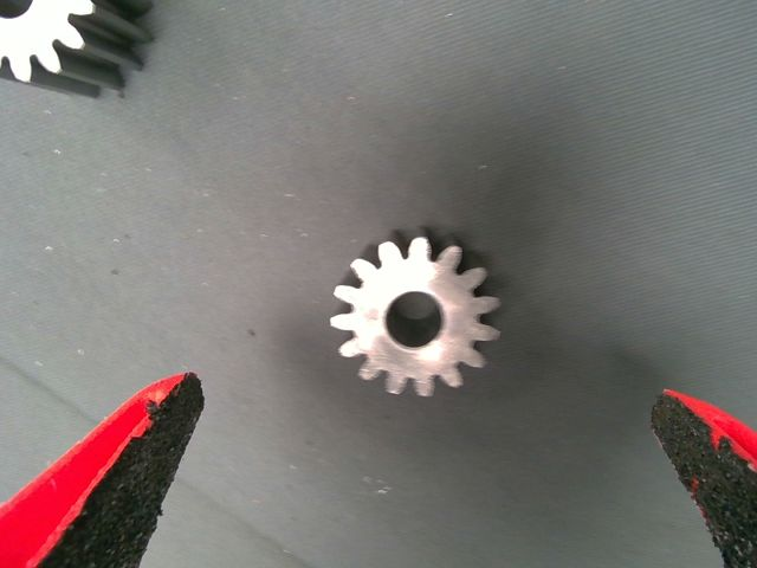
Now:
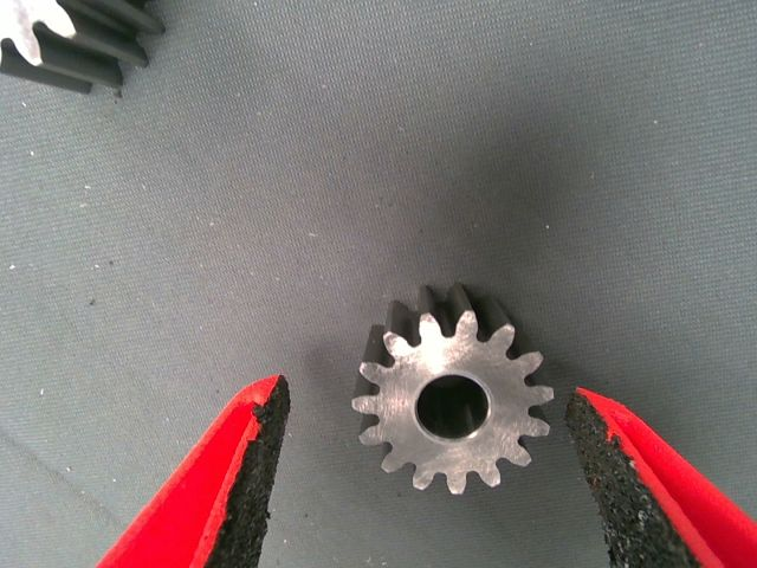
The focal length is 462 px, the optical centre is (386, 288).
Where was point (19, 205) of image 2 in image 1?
[50, 195]
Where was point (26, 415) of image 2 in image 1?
[69, 375]
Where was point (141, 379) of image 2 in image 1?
[160, 333]
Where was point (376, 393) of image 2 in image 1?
[351, 311]
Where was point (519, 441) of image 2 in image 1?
[475, 347]
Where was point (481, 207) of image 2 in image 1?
[426, 157]
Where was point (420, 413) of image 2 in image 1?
[390, 328]
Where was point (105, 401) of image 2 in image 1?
[132, 356]
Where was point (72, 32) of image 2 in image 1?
[82, 44]
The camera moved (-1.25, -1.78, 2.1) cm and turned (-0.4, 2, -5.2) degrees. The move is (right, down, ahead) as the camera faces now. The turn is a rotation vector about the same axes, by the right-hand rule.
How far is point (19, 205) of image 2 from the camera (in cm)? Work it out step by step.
Match in image 1: (50, 195)
Lens distortion: small
Without the rotation = (50, 195) rotated by (0.4, -2, 5.2) degrees = (34, 157)
Shift in y = 157 − 205 = -48 px
Pixels from centre = 157 − 288 = -131 px
Depth = (focal length × move down − pixels from centre × move ahead) ÷ shift = (462 × (-1.78) − (-131) × 2.1) ÷ (-48) = (-822.36 − (-275.1)) ÷ (-48) = -547.26 ÷ (-48) = 11.4 cm
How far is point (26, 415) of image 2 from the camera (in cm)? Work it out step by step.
Match in image 1: (69, 375)
Lens distortion: small
Without the rotation = (69, 375) rotated by (0.4, -2, 5.2) degrees = (38, 343)
Shift in y = 343 − 415 = -72 px
Pixels from centre = 343 − 288 = 55 px
Depth = (focal length × move down − pixels from centre × move ahead) ÷ shift = (462 × (-1.78) − 55 × 2.1) ÷ (-72) = (-822.36 − 115.5) ÷ (-72) = -937.86 ÷ (-72) = 13.0 cm
